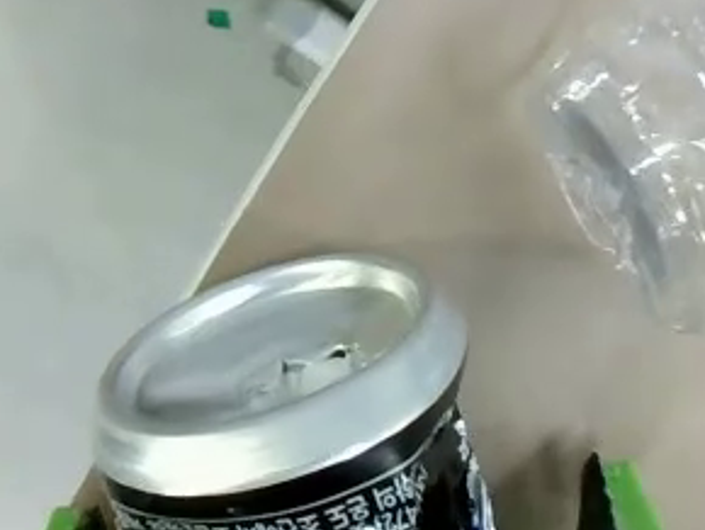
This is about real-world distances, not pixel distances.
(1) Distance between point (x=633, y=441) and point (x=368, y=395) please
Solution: 7.9 centimeters
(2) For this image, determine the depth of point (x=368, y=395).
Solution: 9.6 centimeters
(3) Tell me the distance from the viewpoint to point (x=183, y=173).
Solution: 101.6 centimeters
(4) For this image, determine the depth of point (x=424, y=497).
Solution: 10.1 centimeters
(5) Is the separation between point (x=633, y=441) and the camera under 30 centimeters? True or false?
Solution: true
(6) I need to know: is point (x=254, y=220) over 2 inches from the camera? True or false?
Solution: true
